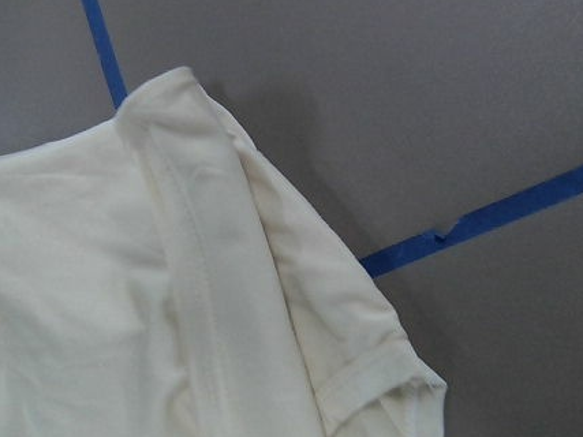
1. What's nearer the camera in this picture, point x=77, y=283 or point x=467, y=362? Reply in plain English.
Point x=467, y=362 is nearer the lens.
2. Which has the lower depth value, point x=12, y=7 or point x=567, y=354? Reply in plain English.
Point x=567, y=354, by the look of it.
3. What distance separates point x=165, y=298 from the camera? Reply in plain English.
The camera is 310 mm from point x=165, y=298.
